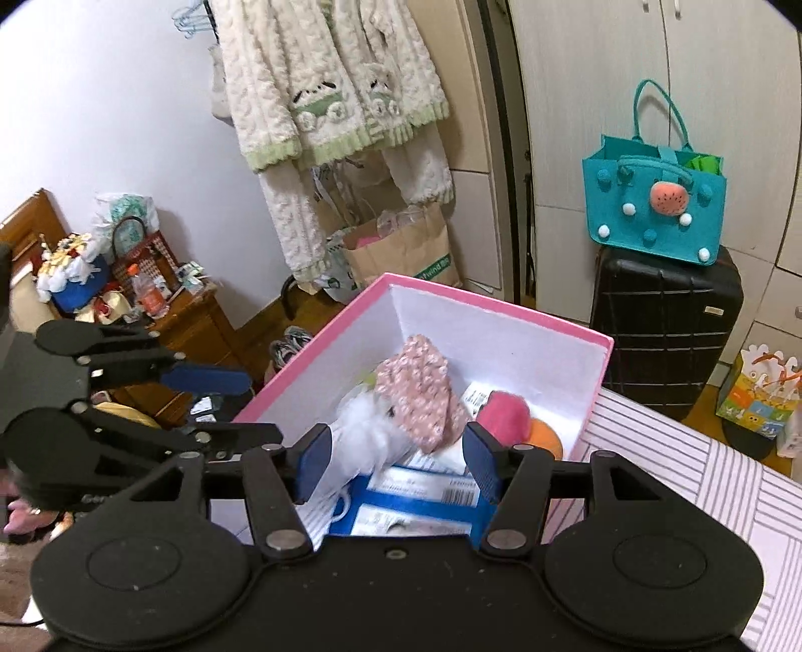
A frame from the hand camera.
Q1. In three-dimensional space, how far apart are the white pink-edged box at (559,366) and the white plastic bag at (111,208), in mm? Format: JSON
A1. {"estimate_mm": 1212}

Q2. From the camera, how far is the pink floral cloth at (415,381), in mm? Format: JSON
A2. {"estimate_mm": 266}

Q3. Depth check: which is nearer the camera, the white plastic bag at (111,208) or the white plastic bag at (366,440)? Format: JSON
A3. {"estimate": "white plastic bag at (366,440)"}

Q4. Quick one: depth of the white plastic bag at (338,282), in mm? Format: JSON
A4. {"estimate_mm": 1236}

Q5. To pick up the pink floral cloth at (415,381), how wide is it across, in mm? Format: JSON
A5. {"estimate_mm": 47}

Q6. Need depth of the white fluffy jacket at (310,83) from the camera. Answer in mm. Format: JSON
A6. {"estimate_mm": 636}

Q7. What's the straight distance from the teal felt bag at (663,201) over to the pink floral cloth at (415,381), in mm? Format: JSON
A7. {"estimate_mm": 577}

